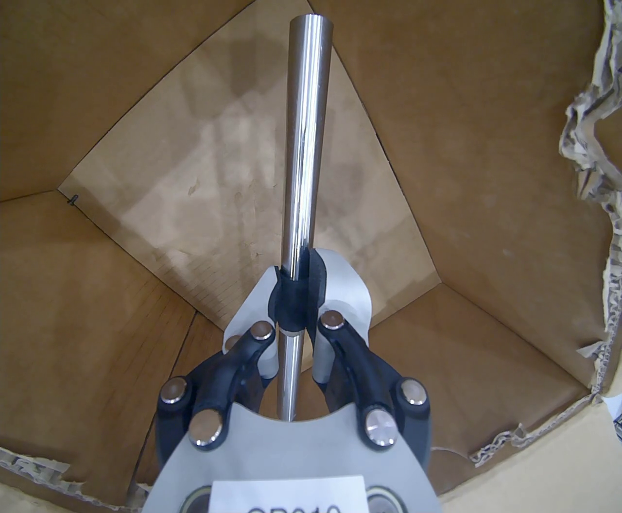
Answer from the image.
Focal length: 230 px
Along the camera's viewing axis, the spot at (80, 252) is 15.3 cm out.
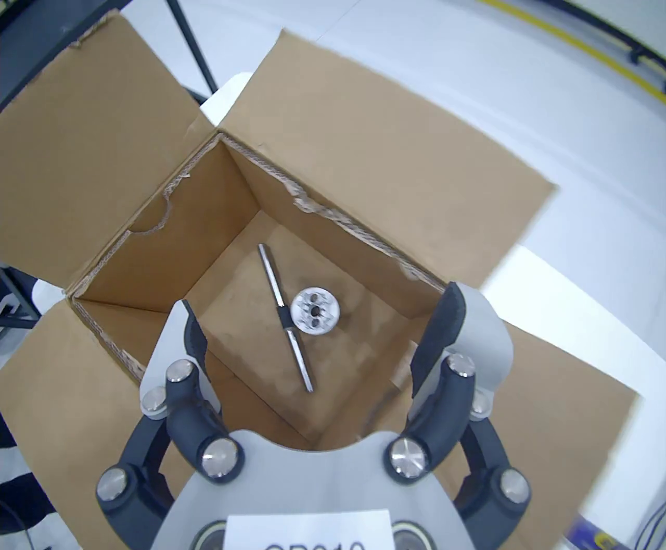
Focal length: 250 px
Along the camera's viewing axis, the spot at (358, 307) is 36.2 cm out.
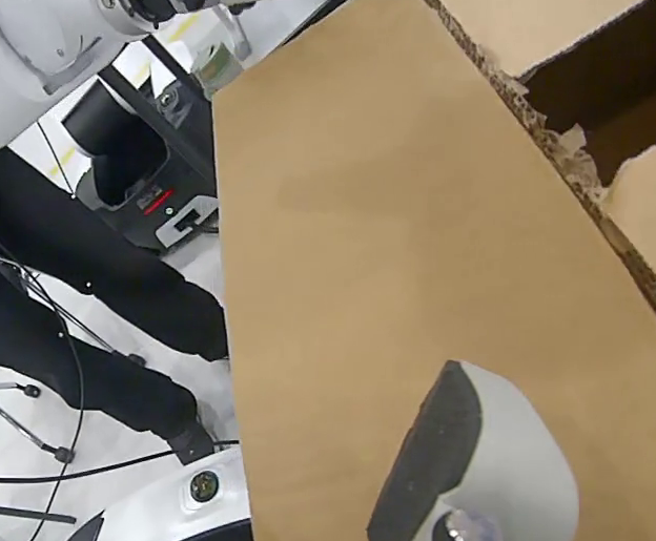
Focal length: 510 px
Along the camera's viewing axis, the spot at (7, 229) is 69.6 cm out.
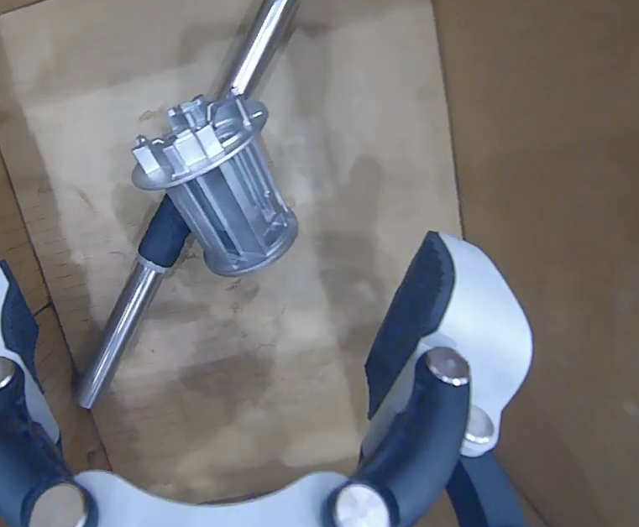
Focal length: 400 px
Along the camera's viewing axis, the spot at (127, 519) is 6.3 cm out.
